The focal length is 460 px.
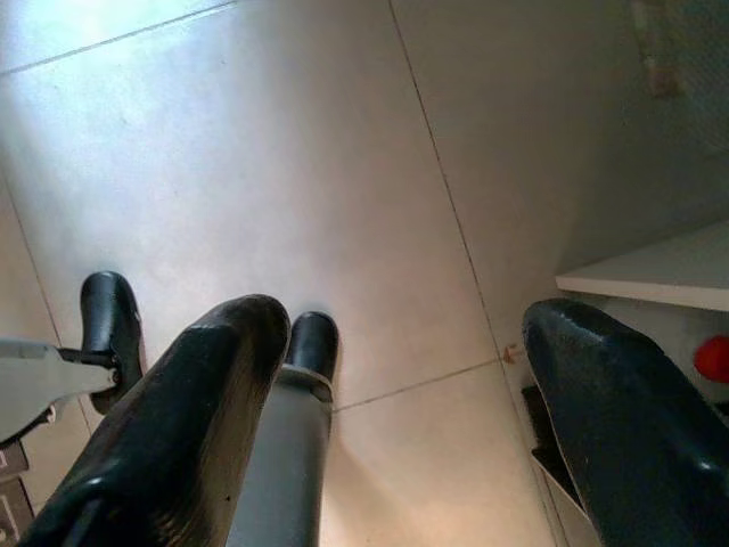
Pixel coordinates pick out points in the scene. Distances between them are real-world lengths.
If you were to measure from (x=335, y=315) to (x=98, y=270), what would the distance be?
33.4 cm

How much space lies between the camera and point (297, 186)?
0.630 meters

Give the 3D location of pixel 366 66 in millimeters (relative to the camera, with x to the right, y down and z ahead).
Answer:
(2, -270, 626)

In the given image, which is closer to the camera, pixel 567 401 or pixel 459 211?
pixel 567 401

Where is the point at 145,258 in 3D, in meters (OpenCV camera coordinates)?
(-0.303, -0.009, 0.632)

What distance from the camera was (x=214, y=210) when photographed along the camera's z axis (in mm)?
630

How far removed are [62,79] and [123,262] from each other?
0.261 metres

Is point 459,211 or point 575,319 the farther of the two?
point 459,211

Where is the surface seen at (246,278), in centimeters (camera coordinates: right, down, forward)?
(-16.4, 2.0, 63.5)

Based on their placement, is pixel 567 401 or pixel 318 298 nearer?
pixel 567 401

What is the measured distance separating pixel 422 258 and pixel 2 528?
687 millimetres

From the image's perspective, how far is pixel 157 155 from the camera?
62.6cm

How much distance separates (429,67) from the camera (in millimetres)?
629

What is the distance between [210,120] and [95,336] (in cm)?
32.4

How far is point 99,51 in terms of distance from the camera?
0.621 meters

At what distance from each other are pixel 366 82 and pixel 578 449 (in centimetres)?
61.7

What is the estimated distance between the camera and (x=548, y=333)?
0.089 meters

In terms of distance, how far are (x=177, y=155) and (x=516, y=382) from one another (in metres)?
0.573

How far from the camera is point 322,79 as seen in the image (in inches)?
24.61

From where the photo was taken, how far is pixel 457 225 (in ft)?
2.109

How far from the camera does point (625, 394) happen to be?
6.5 cm
